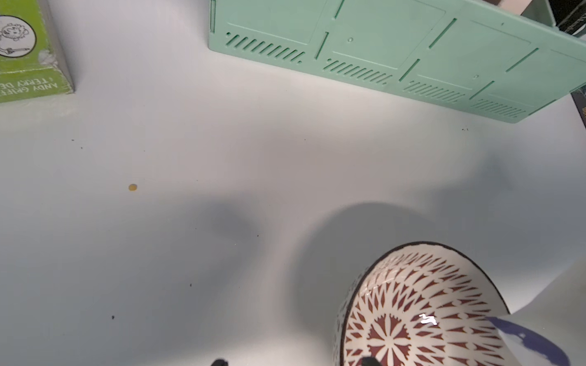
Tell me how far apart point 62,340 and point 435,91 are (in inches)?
12.37

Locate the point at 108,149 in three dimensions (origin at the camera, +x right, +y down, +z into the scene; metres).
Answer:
(-0.115, -0.019, 0.175)

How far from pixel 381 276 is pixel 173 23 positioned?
0.751ft

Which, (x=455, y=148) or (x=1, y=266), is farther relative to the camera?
(x=455, y=148)

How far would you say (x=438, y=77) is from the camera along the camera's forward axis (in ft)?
0.788

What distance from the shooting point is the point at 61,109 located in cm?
17.4

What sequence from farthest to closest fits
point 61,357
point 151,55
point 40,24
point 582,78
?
point 582,78, point 151,55, point 40,24, point 61,357

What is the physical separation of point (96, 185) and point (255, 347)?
0.133m

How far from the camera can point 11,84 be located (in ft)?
0.519

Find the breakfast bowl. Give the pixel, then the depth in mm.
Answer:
[430, 338], 182 mm

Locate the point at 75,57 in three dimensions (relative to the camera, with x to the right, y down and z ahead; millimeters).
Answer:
(-141, -75, 187)

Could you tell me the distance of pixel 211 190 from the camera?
18.5cm

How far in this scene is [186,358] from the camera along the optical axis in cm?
15.1

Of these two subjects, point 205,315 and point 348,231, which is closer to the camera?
point 205,315

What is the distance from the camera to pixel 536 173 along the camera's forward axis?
0.291 m

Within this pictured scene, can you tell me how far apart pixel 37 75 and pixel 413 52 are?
243 millimetres

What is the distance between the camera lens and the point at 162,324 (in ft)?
0.503

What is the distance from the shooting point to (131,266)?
15.8 centimetres
